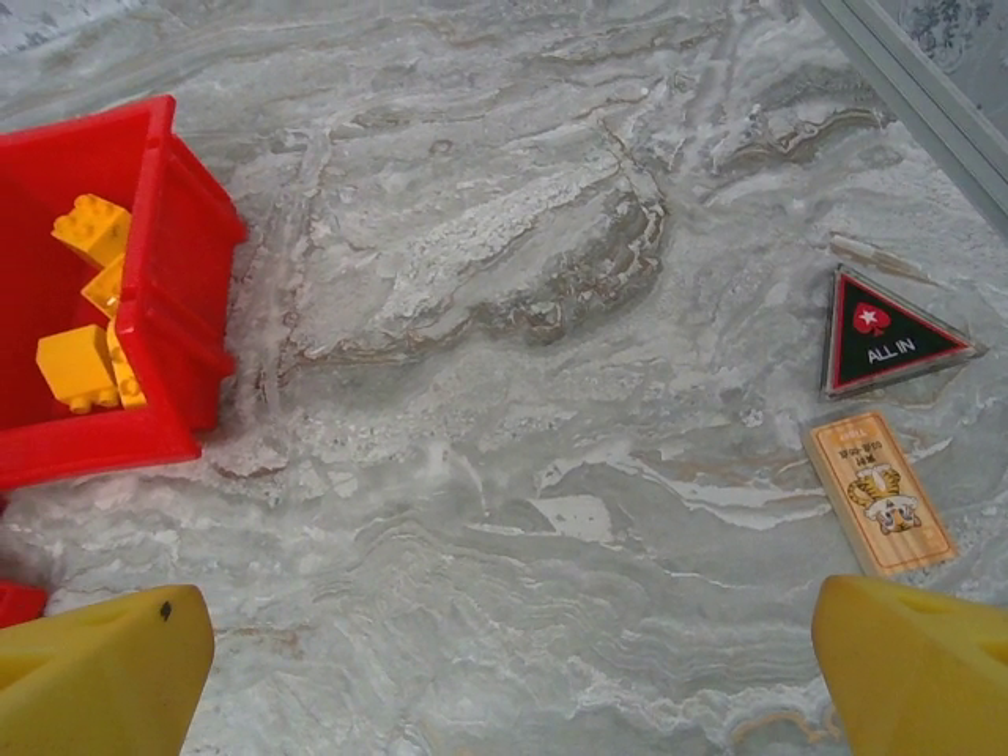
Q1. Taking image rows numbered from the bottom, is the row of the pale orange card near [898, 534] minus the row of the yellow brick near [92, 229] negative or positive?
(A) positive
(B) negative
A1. B

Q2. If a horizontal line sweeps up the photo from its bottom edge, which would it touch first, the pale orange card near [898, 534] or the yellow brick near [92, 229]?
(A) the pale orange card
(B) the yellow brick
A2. A

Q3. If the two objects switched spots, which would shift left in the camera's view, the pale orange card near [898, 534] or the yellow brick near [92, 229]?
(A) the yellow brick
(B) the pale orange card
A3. B

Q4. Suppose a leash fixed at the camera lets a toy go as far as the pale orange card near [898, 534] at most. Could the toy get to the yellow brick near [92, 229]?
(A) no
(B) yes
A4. A

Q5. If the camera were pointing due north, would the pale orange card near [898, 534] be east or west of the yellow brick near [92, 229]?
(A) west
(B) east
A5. B

